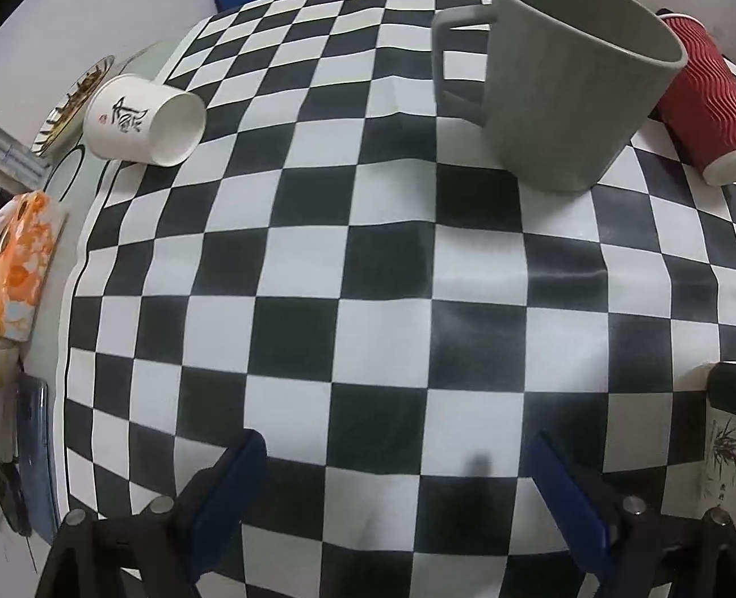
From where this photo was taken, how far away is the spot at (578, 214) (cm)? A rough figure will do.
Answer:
Approx. 16 cm
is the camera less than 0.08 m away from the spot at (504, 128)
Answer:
No
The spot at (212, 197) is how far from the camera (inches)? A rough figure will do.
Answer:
Approx. 8 in
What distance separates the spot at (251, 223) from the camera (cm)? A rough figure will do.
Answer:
Approx. 19 cm
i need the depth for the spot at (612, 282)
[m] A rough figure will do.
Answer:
Approx. 0.15 m
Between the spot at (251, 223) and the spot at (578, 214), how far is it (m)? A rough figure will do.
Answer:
Approx. 0.18 m
